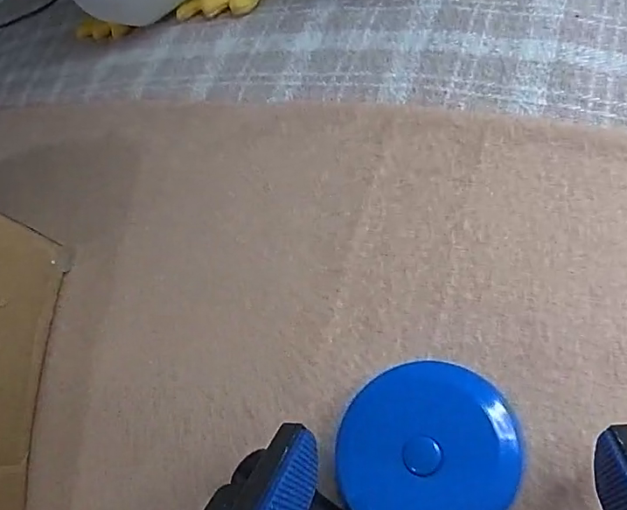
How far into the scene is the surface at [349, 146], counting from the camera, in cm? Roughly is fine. 18 cm.
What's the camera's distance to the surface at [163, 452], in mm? 177 mm.
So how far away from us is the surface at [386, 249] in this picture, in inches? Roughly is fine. 6 in.
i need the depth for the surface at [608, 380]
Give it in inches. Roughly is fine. 5 in.
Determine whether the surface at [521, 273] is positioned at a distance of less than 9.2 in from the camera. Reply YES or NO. YES.
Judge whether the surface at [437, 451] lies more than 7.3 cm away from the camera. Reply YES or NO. YES.
